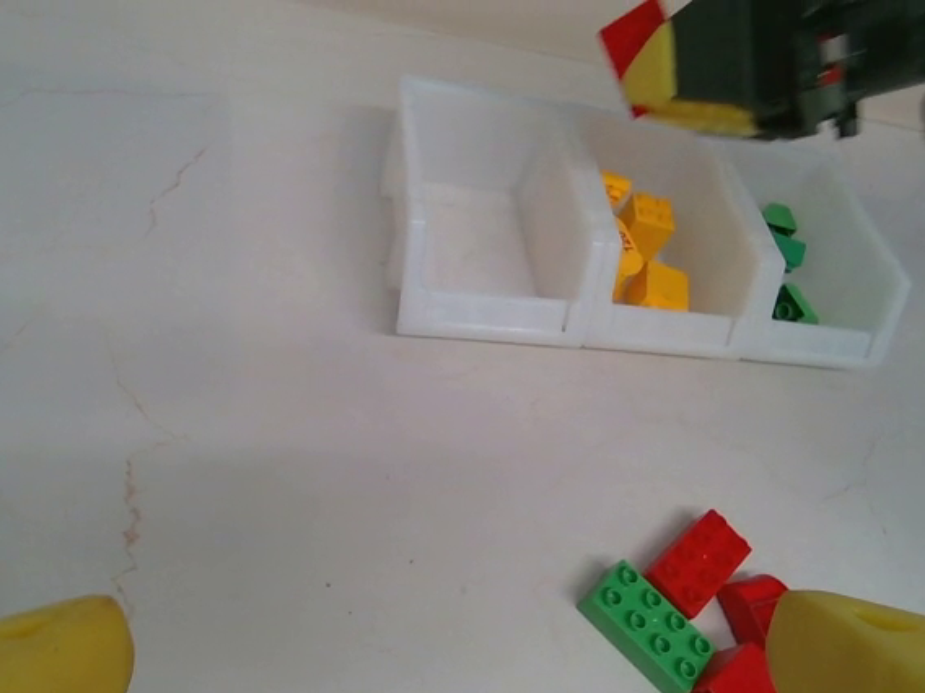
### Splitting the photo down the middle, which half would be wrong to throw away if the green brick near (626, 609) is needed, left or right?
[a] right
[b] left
[a]

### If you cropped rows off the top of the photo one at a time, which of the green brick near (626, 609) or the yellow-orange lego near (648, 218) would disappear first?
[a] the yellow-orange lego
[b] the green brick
[a]

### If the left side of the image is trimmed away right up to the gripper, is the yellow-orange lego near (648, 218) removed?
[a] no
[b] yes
[a]

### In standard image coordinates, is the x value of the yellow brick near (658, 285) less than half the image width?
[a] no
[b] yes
[a]

